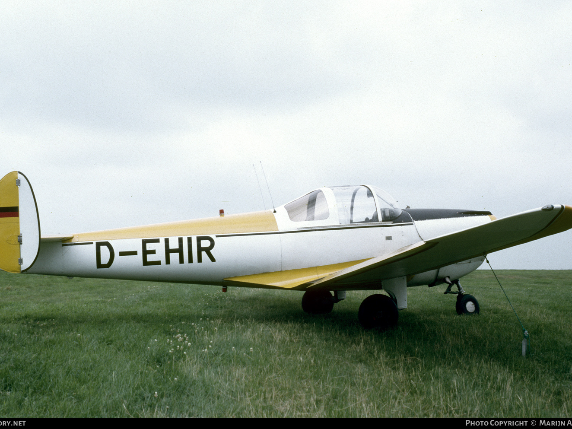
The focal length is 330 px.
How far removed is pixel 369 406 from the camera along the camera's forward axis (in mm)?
2428

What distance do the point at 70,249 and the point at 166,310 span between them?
2.02 meters

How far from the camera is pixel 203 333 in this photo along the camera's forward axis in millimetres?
4240

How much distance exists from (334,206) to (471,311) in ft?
11.5

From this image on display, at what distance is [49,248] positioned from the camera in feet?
15.4

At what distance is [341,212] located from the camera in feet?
16.9

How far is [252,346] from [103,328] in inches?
86.5

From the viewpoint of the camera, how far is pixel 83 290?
989cm

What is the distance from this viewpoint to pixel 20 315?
5226 mm

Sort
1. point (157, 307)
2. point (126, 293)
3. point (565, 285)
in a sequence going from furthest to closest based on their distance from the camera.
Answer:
point (565, 285), point (126, 293), point (157, 307)

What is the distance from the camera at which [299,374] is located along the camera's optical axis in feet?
9.86

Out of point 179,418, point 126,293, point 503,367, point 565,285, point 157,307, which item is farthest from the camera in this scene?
point 565,285

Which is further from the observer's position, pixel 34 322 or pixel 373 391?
pixel 34 322

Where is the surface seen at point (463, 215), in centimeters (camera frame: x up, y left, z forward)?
(-2, -307, 577)

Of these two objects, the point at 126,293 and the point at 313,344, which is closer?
the point at 313,344

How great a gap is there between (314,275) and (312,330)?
79cm

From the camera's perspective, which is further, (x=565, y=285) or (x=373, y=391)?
(x=565, y=285)

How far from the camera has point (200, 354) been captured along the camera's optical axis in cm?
340

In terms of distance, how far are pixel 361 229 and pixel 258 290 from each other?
5.78 metres

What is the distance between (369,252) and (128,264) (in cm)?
361

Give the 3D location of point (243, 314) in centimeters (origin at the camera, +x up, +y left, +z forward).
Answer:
(-182, 78, 596)

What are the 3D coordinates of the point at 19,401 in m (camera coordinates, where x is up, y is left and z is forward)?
(-1.40, 1.99, 2.41)

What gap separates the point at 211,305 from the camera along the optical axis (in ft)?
22.6
